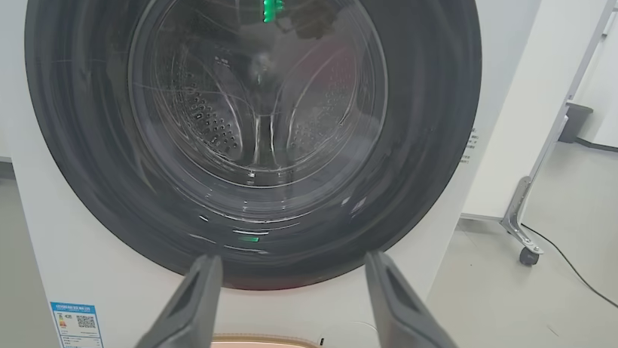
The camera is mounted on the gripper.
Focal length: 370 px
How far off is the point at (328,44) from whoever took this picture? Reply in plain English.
I'd say 17.1 in.
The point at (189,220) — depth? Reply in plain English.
About 18.3 in.
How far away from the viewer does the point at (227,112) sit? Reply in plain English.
18.6 in.
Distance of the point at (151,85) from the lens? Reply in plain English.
Somewhere near 17.4 in.
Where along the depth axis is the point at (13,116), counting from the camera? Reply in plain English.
Its depth is about 16.4 in.
